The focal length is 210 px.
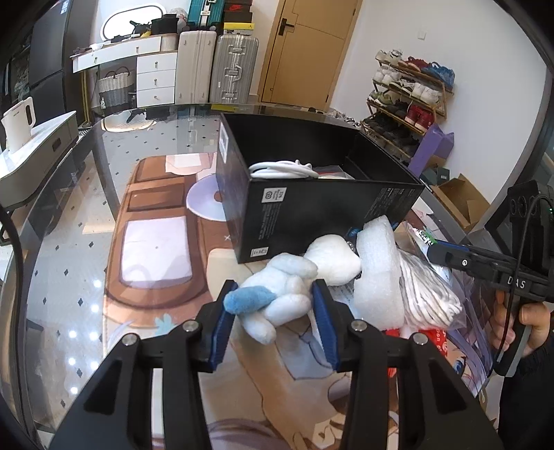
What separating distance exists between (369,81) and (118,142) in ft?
7.677

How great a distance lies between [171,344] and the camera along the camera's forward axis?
0.062 metres

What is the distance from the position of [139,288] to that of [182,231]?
0.061 metres

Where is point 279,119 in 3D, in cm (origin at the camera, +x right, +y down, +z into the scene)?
(0.4, -11.4, 19.8)

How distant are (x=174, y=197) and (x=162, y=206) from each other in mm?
16

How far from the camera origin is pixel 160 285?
130mm

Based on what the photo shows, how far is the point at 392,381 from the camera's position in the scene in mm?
108

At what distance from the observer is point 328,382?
0.108 metres

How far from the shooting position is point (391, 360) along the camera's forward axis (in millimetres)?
61

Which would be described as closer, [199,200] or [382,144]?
[199,200]

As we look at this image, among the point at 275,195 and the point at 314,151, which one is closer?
the point at 275,195

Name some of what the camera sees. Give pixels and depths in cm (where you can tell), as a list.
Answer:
- black box [312, 208]: 13.3 cm
- white cable [280, 170]
- plush [284, 287]: 10.6 cm
- glass table [69, 242]
- foam roll [379, 273]: 12.7 cm
- mat [277, 391]: 10.0 cm

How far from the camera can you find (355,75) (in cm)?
182.1

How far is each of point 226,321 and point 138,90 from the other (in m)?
2.007

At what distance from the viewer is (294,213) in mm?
131

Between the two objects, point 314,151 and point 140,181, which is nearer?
point 140,181

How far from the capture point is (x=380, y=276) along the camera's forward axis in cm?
12.6

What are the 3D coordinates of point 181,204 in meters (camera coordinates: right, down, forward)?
(-0.089, -0.024, 0.186)
